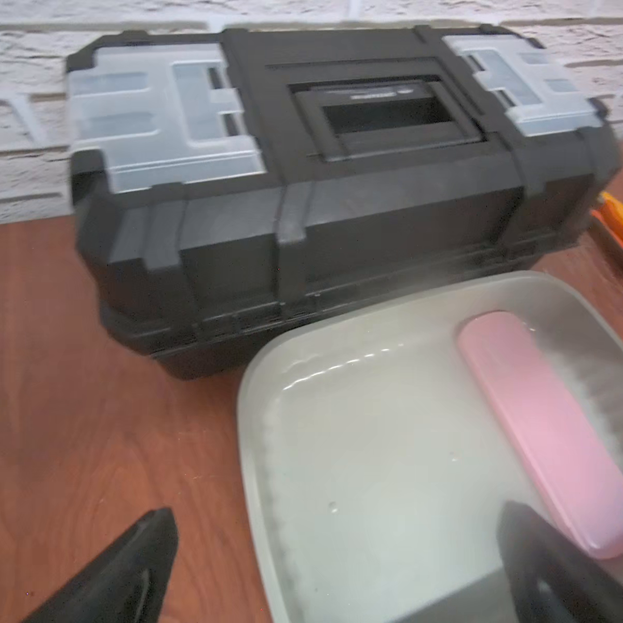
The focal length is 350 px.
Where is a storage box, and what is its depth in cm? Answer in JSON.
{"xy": [301, 176], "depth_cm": 20.2}
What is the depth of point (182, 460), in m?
0.290
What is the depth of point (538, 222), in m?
0.294
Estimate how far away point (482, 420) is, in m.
0.333
